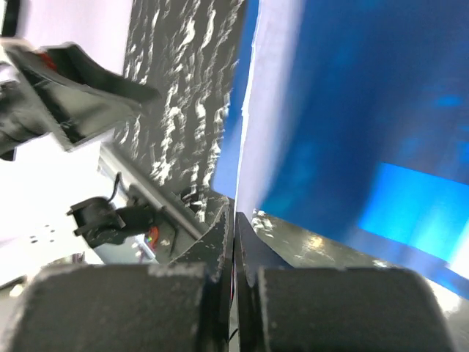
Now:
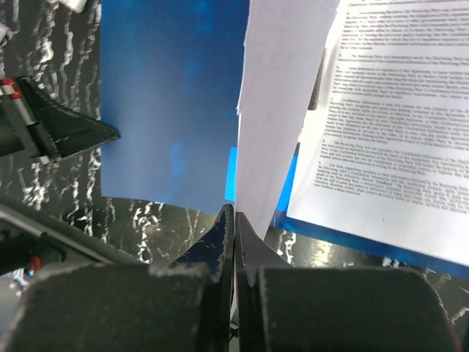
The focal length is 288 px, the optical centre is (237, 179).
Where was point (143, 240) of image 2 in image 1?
hidden
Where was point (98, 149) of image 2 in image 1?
[222, 137]
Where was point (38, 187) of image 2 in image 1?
[164, 163]
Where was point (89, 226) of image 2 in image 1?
[201, 211]
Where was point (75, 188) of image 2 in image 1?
[194, 172]
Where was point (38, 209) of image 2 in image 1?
[161, 184]
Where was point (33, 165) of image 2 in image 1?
[163, 142]
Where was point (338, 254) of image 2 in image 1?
out of view
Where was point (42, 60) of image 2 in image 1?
[184, 41]
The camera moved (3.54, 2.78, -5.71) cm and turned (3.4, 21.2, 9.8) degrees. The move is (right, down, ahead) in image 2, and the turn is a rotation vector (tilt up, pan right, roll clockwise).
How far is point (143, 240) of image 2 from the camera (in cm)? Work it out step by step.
Same point in image 1: hidden, so can't triangulate
Depth by eye ≈ 45.7 cm
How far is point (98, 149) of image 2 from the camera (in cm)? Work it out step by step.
Same point in image 1: (222, 137)
Lens distortion: small
With the camera's turn undone = (222, 137) rotated by (-3.4, -21.2, -9.8) degrees = (102, 164)
Disparity in y = 164 − 149 = 15 px
Pixels from centre = 164 − 179 = -15 px
Depth = (focal length × move down − pixels from centre × move ahead) ÷ disparity = (288 × 2.78 − (-15) × (-5.71)) ÷ 15 = (800.64 − 85.65) ÷ 15 = 714.99 ÷ 15 = 47.7 cm
